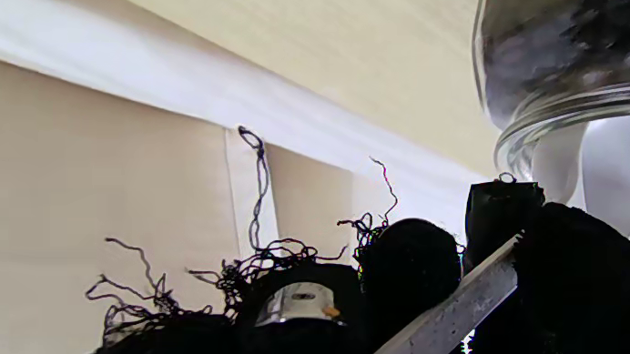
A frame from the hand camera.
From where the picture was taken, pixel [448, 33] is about 12.9 inches away.
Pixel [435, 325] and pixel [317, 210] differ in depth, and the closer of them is pixel [435, 325].
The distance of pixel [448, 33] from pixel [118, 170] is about 9.7 inches.
